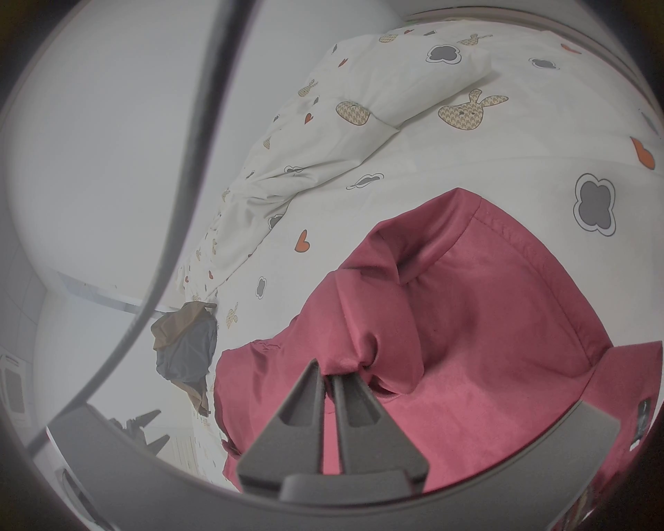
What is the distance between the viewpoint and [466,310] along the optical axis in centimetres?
10.3

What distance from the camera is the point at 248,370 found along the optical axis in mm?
280

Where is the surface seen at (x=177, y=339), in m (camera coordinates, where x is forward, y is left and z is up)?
(0.472, 0.532, -0.255)

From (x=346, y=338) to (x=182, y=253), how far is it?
1467 mm

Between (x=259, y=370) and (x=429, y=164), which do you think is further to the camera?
(x=259, y=370)

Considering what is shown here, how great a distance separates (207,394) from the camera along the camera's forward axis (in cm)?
49.6

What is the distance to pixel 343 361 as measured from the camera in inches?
2.78

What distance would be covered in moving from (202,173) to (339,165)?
2.750ft

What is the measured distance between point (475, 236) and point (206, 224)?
121.1 cm

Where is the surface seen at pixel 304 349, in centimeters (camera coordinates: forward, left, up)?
(9.5, 1.6, -4.7)

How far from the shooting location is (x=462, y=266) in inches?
4.46

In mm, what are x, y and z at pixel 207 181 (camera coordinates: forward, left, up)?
(732, 619, 421)

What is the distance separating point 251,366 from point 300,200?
31.5 centimetres

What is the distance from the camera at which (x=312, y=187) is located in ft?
0.944

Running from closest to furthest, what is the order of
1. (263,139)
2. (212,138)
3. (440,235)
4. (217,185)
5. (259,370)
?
(440,235)
(259,370)
(263,139)
(212,138)
(217,185)

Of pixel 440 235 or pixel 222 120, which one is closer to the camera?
pixel 440 235

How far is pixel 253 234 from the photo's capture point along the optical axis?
0.415 m

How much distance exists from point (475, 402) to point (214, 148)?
3.355 feet

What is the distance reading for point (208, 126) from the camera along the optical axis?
0.536 m

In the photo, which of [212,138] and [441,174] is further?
[212,138]

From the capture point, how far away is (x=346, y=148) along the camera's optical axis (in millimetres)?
212

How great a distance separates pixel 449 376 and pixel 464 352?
0.064ft

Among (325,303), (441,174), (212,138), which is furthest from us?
(212,138)
